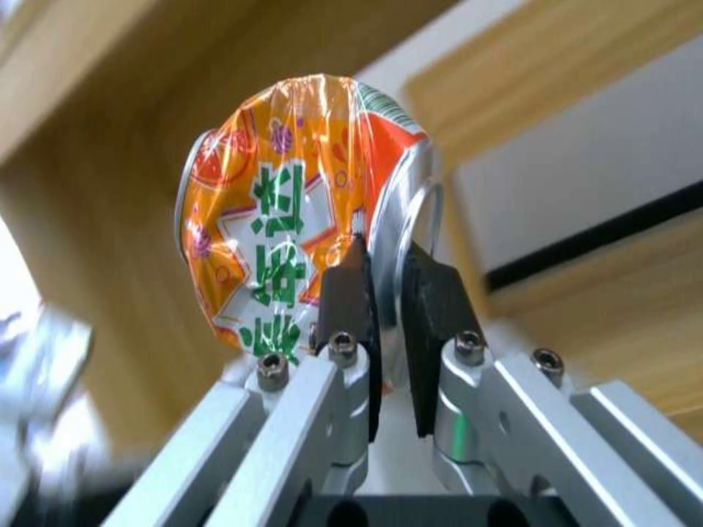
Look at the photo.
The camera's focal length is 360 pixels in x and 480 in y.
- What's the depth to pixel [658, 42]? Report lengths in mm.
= 326
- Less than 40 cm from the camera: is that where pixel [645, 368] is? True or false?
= False.
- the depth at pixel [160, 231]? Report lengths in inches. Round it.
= 31
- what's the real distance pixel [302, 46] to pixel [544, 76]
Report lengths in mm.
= 481
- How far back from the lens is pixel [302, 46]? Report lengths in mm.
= 694
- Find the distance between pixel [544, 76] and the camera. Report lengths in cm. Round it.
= 36
